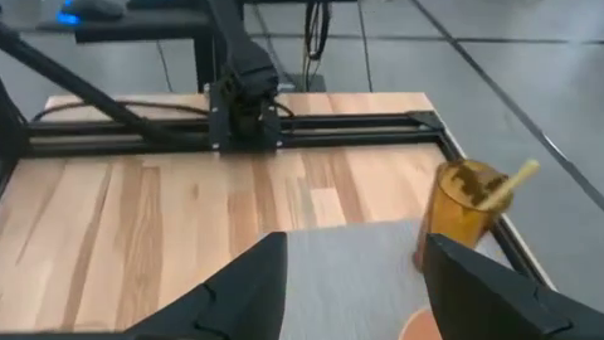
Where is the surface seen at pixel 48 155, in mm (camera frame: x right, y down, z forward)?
(-408, -23, 670)

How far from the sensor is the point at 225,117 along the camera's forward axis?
67.4 centimetres

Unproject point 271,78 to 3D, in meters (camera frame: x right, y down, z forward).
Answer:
(-0.045, -0.135, 0.614)

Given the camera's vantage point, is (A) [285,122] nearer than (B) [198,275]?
No

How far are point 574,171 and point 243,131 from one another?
217.2cm

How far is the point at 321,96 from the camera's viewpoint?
2.736 ft

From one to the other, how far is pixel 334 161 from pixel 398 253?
0.680 feet

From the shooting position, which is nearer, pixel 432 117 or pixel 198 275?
pixel 198 275

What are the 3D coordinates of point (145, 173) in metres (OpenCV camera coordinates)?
(-0.250, 0.005, 0.663)

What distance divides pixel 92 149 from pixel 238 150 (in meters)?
0.23

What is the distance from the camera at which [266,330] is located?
8.3cm

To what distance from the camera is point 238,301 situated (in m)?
0.07

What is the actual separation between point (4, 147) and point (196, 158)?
27.8 cm

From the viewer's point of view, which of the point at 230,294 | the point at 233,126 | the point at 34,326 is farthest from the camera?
the point at 233,126

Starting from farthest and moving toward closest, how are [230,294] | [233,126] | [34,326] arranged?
[233,126] > [34,326] > [230,294]

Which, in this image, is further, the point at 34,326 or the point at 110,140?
the point at 110,140

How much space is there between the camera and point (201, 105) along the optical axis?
2.529 feet

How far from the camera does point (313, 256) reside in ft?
1.86

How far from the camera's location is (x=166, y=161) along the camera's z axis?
687mm

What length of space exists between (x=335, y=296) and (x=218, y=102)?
1.171 feet

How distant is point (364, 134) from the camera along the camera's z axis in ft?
2.46

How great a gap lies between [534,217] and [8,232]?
2.05 metres

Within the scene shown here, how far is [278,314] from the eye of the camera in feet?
0.31
